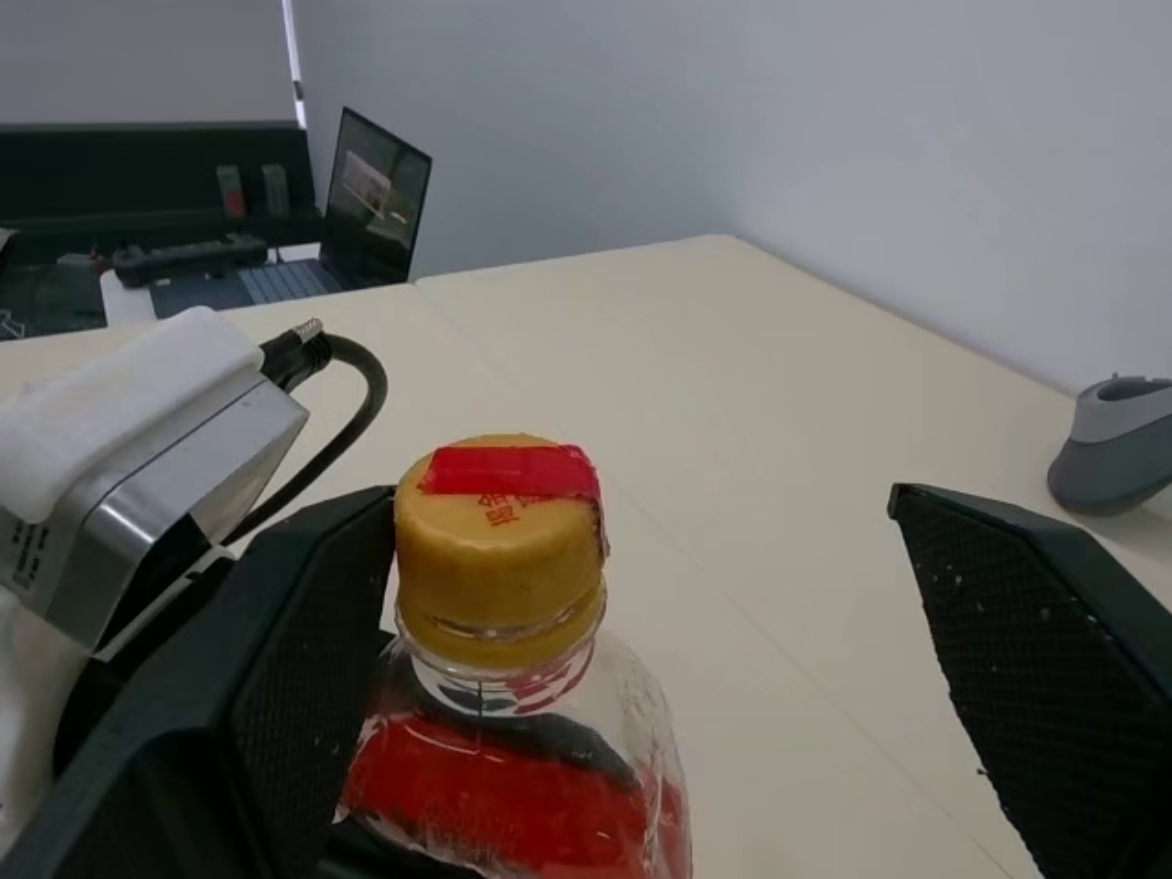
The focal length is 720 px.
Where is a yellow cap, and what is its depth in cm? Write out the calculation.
Position in the image: (502, 590)
Opposite edges: (398, 562), (601, 562)
Size in pixels = 601 - 398 = 203 px
Physical size ~ 2.6 cm
Distance from the camera = focal length * physical size / size in pixels = 720 * 2.6 / 203 = 9.2 cm
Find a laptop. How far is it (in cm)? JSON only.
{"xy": [379, 174], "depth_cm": 95.3}
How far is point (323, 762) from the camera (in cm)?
7.2
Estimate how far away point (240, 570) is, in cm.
7.1
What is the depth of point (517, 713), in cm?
10.4
